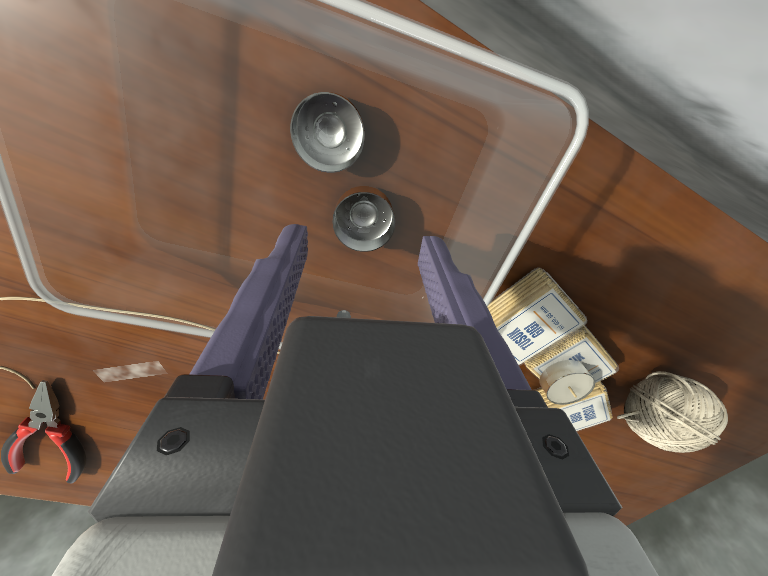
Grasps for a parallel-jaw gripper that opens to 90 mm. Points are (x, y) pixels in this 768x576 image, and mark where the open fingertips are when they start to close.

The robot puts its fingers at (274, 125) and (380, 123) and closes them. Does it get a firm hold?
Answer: Yes

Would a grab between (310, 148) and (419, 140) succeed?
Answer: No

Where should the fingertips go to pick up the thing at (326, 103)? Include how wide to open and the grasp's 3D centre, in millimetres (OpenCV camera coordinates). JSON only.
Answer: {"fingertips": [[279, 94], [373, 166]], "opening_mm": 61, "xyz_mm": [-31, -87, 180]}

